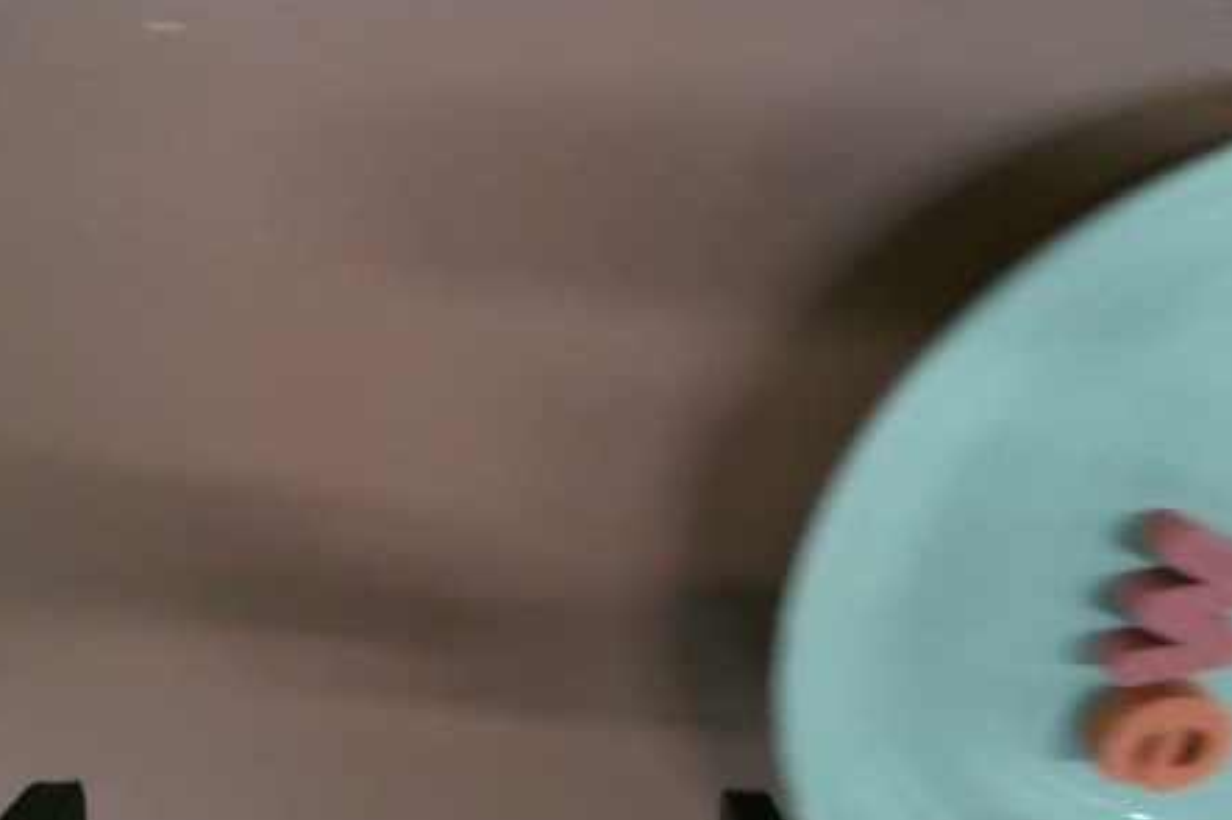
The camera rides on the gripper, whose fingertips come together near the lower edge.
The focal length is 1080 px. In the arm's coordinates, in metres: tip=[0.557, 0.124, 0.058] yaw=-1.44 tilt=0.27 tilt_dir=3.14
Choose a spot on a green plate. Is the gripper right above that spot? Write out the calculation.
Green plate: pixel (977, 560)
Where the gripper would land: (436, 602)
Error right in the picture ≈ 0.106 m
Error up in the picture ≈ 0.013 m
Picture right, in the arm's axes = (cos(yaw), sin(yaw)) = (cos(-1.44), sin(-1.44)) = (0.130, -0.991)
Picture up, in the arm's axes = (-sin(yaw), cos(yaw)) = (0.991, 0.130)
Move = error right × picture right + error up × picture up = 0.106 × (0.130, -0.991) + 0.013 × (0.991, 0.130) = (0.027, -0.103) m
New position = tip + move = (0.557, 0.124) + (0.027, -0.103) = (0.584, 0.021) m
Length of the move = √(0.027² + (-0.103)²) = 0.106 m
Lined up (within 0.02 m)? 0.106 ≥ 0.02, so no
